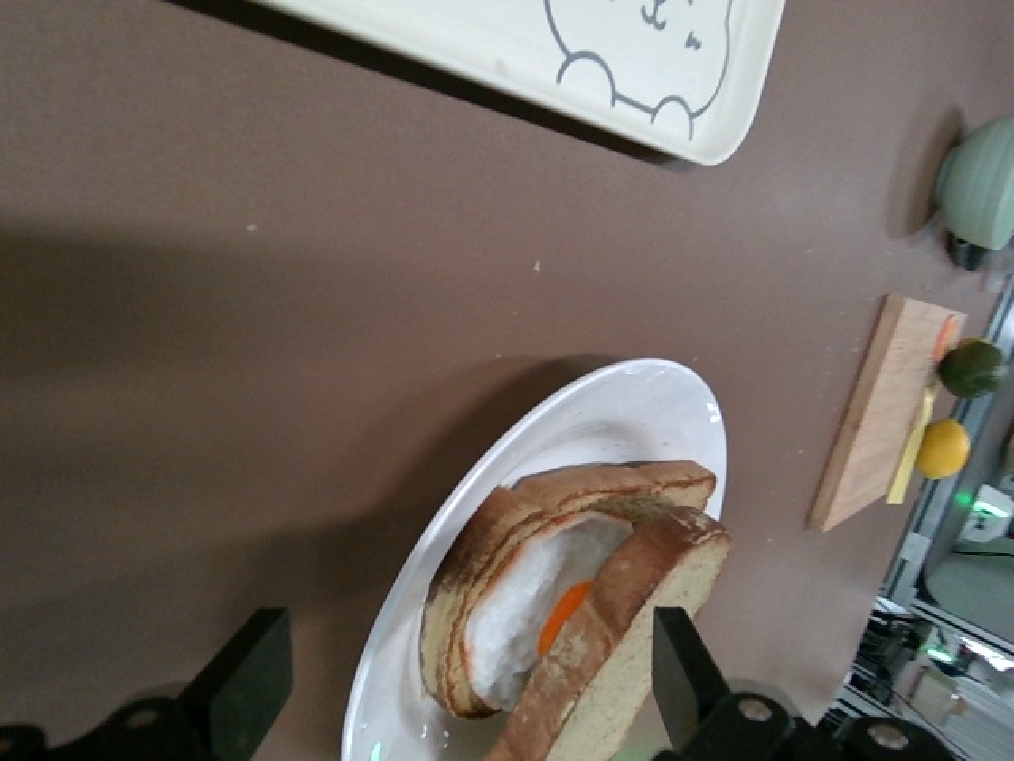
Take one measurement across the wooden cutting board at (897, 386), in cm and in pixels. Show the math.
Physical size ~ 23.8 cm
Edges: (853, 515), (926, 303)
Apparent size = sqrt((926 - 853)**2 + (515 - 303)**2) = 224 px
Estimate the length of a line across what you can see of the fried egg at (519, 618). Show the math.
Physical size ~ 8.0 cm
Edges: (472, 688), (593, 511)
Apparent size = sqrt((593 - 472)**2 + (688 - 511)**2) = 214 px
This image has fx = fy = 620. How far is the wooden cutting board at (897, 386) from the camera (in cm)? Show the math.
Distance from the camera = focal length * physical size / apparent size = 620 * 23.8 / 224 = 65.9 cm
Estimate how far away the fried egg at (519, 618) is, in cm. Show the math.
Distance from the camera = focal length * physical size / apparent size = 620 * 8.0 / 214 = 23.2 cm
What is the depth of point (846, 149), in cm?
38.3
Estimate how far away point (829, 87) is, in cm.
33.9
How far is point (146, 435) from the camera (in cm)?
14.5
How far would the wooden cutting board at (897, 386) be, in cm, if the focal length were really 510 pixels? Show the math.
Distance from the camera = focal length * physical size / apparent size = 510 * 23.8 / 224 = 54.2 cm
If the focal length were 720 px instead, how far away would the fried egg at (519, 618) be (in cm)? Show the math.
Distance from the camera = focal length * physical size / apparent size = 720 * 8.0 / 214 = 26.9 cm
